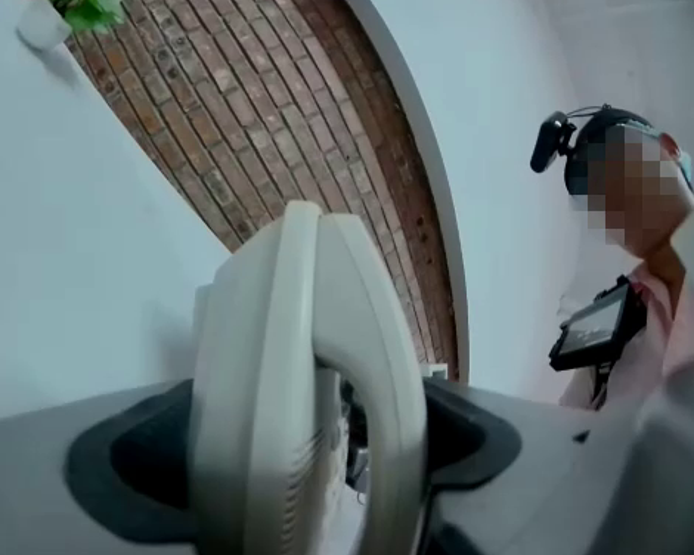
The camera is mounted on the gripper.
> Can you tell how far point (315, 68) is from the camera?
0.513 m
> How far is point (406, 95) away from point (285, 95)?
0.366 m
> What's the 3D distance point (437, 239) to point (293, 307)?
0.963 m
